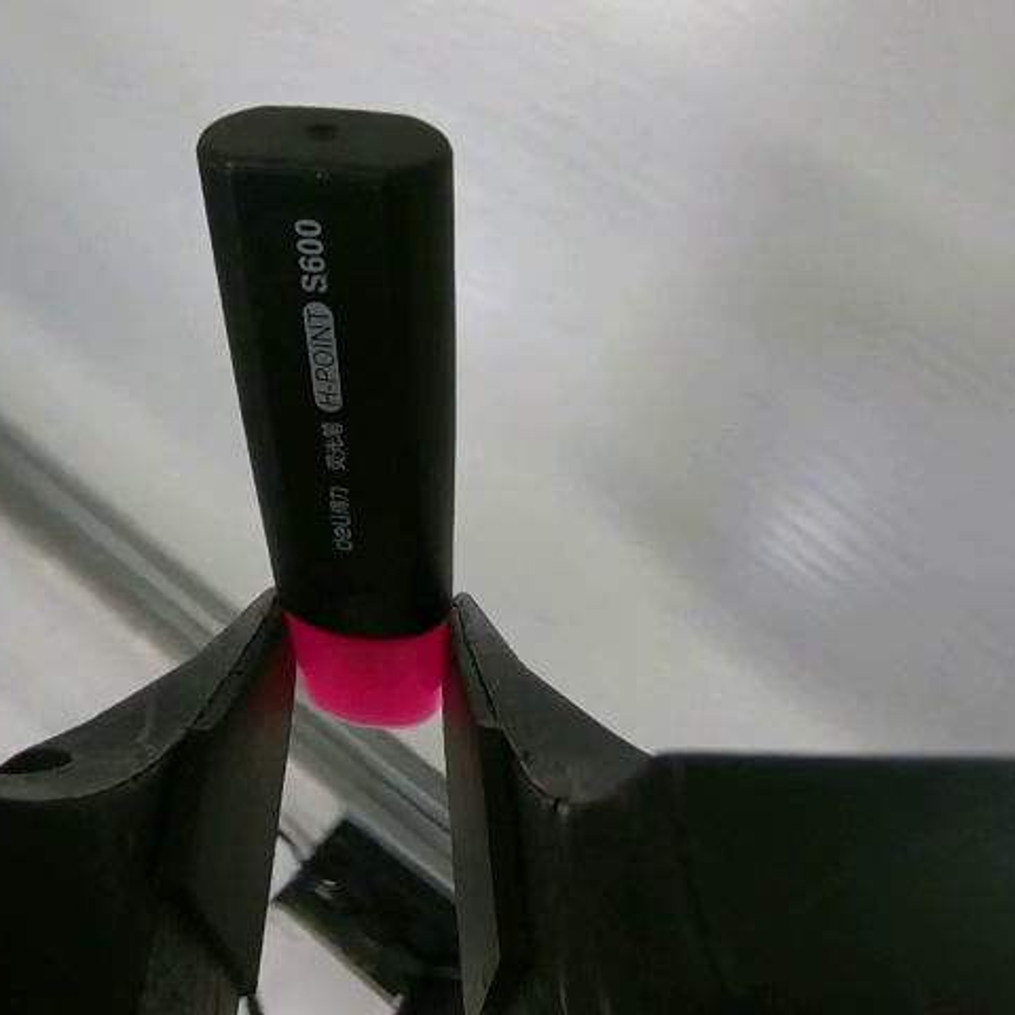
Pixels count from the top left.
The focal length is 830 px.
teleop here, will the pink-black marker fit between the pads at 2 inches open?
[A] No [B] Yes
Answer: [B] Yes
